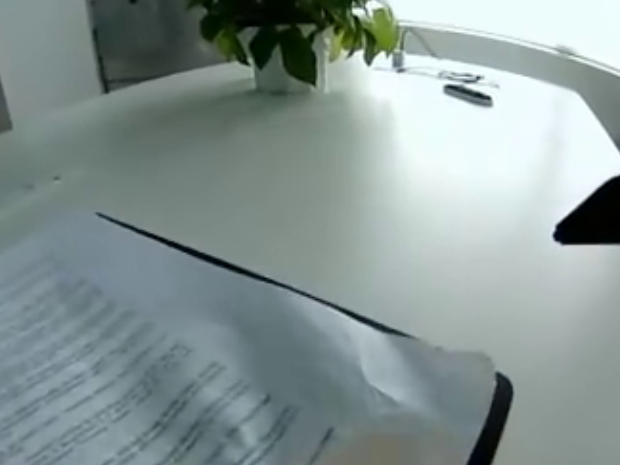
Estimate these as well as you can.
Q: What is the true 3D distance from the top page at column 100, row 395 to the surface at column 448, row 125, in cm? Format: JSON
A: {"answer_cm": 52.7}
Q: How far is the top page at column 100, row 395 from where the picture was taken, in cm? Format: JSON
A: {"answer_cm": 13.4}
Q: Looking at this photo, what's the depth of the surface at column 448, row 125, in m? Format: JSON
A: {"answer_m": 0.527}
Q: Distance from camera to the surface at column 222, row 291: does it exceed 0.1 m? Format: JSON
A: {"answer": true}
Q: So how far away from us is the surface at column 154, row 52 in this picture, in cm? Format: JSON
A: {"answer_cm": 284.0}
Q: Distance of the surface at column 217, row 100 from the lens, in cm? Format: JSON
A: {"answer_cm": 68.2}
